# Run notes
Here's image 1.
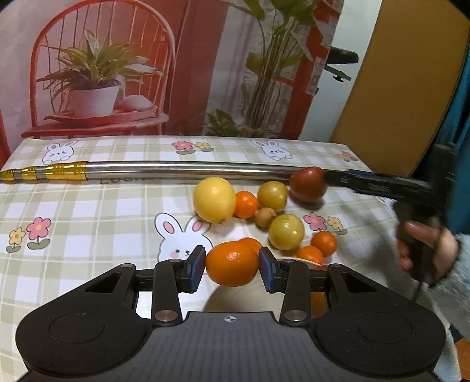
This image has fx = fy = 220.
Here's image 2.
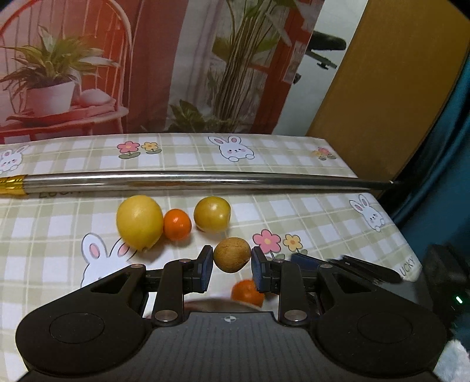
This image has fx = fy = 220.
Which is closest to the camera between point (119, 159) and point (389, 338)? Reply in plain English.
It looks like point (389, 338) is nearer.
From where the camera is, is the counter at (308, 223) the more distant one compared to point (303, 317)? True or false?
True
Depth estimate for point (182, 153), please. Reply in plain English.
Somewhere near 37.1 centimeters.
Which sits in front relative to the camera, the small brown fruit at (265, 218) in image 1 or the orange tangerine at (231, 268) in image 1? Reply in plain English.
The orange tangerine is closer to the camera.
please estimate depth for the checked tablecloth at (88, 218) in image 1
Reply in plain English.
24.2 centimeters from the camera.
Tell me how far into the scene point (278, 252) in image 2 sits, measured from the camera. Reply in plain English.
Roughly 28.2 centimeters.
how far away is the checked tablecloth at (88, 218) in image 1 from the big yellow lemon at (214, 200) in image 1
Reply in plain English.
~16.7 centimeters
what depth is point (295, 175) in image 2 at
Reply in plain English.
36.4 centimeters.
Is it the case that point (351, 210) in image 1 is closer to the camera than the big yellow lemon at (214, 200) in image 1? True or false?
False
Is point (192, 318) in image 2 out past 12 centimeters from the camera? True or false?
False
